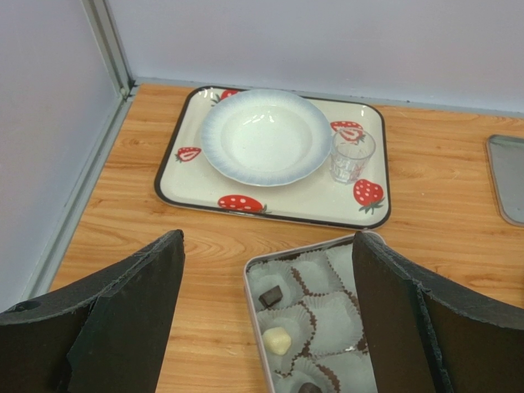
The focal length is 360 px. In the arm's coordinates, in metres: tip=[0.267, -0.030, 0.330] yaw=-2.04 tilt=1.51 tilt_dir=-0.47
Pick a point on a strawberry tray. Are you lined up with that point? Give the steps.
Strawberry tray: pixel (185, 181)
Going straight down, the gripper lands at: (257, 381)
Error right in the image ≈ -0.122 m
Error up in the image ≈ 0.276 m
Image right, in the arm's axes = (cos(yaw), sin(yaw)) = (cos(-2.04), sin(-2.04)) = (-0.452, -0.892)
Image up, in the arm's axes = (-sin(yaw), cos(yaw)) = (0.892, -0.452)
Move = error right · image right + error up · image up = -0.122 · (-0.452, -0.892) + 0.276 · (0.892, -0.452) = (0.301, -0.016) m
Goal = tip + move = (0.267, -0.030) + (0.301, -0.016) = (0.568, -0.046) m
Distance to move = √(0.301² + (-0.016)²) = 0.301 m
Lined up (within 0.02 m)? 0.301 ≥ 0.02, so no
